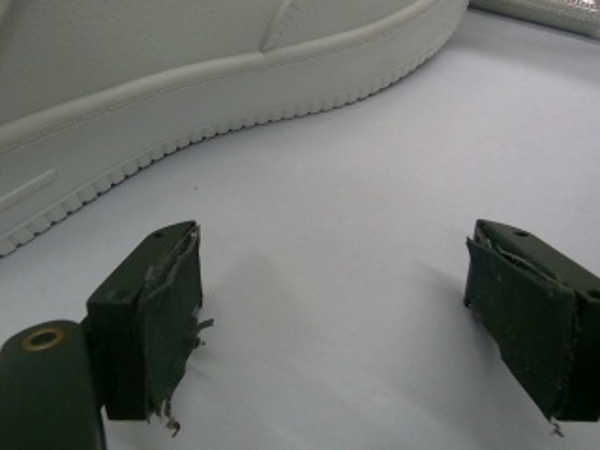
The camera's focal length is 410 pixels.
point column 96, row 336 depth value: 62 millimeters
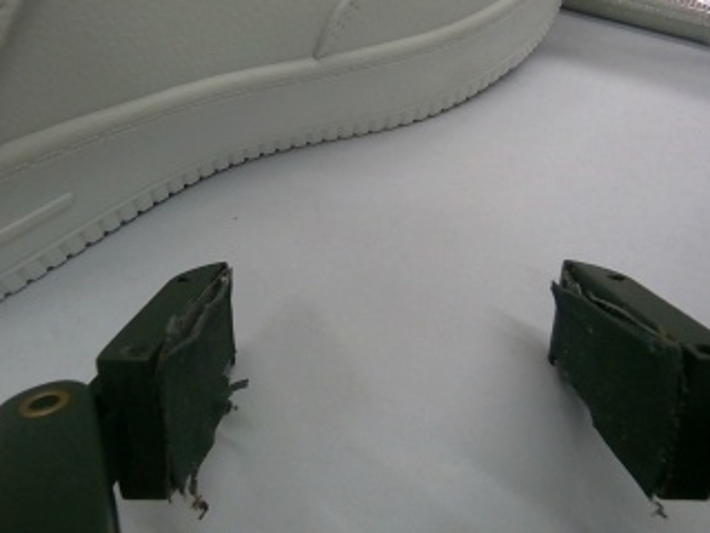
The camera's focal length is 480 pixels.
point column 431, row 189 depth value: 140 millimeters
